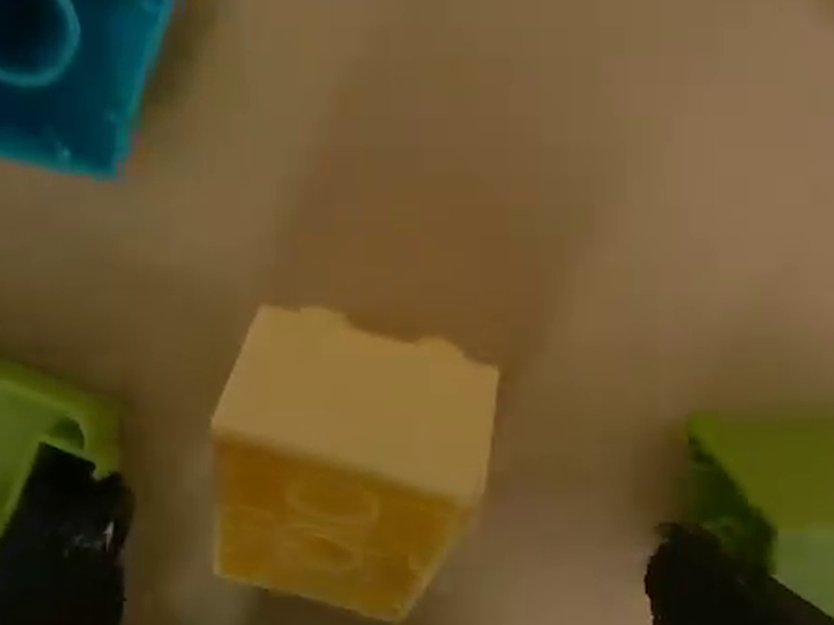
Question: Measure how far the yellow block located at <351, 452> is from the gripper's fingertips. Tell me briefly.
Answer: The yellow block located at <351, 452> lies roughly 1.8 cm from the fingertips.

